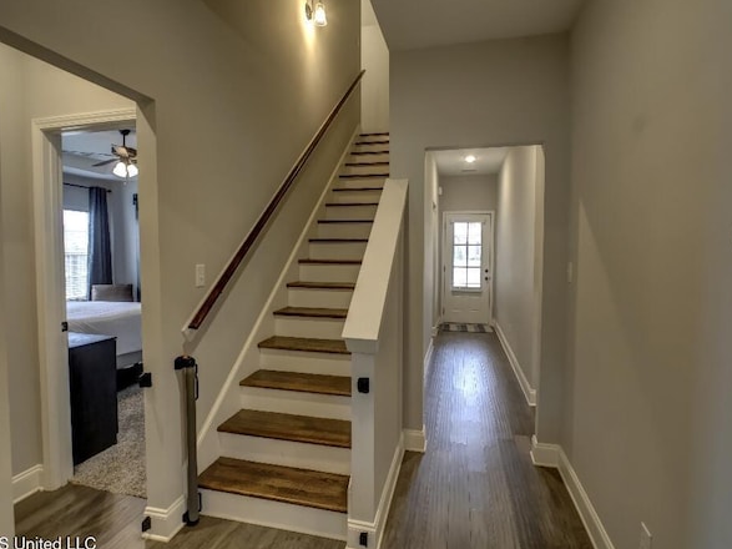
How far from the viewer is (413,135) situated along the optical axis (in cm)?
267

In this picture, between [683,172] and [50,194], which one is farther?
[50,194]

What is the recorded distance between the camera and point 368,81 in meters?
6.09

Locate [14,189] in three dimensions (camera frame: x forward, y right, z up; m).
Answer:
(2.25, -1.96, 0.48)

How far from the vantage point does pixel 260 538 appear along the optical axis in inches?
75.8

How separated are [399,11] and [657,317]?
1.97 meters

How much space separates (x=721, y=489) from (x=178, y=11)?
8.89 feet

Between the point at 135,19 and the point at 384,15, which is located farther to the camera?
the point at 384,15

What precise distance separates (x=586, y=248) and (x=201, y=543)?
2375 millimetres

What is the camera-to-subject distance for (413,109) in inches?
105

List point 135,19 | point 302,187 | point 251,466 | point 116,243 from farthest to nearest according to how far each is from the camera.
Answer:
point 116,243, point 302,187, point 251,466, point 135,19

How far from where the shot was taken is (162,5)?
184 cm

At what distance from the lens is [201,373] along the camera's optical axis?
2.15m

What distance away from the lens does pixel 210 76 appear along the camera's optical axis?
2.19 metres

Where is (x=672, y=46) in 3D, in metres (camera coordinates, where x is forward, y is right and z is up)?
(1.24, 0.96, 0.71)

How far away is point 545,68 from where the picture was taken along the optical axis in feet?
7.97

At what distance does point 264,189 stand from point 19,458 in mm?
2150

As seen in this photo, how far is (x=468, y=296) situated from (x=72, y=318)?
5.74 meters

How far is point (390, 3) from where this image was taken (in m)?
2.10

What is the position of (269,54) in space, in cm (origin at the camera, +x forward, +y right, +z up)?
(290, -70, 160)

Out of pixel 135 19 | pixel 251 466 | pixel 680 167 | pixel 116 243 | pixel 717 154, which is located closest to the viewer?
pixel 717 154

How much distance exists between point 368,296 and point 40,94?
2.14 meters

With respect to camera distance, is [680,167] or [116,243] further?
[116,243]
